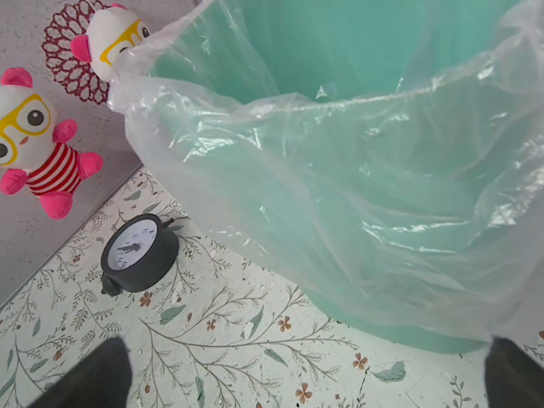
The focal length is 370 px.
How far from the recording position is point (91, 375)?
0.09m

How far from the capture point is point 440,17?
261mm

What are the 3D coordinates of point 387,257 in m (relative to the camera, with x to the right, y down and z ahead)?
(0.053, 0.022, 0.165)

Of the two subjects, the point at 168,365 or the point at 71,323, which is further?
the point at 71,323

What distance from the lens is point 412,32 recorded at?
0.931ft

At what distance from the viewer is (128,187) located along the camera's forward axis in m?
0.67

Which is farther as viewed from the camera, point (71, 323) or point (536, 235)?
point (71, 323)

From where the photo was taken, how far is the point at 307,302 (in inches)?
15.17

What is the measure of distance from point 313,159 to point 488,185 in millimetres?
65

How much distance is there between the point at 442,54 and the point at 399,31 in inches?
1.60

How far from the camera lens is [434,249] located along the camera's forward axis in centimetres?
15.1

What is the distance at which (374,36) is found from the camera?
30.3 centimetres

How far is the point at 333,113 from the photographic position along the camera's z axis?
0.12 meters

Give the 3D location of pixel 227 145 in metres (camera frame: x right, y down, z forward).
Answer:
(-0.017, -0.022, 0.145)

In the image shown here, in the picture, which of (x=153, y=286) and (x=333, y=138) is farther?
(x=153, y=286)

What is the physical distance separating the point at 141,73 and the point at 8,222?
22.71 inches

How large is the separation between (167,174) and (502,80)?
0.15 m
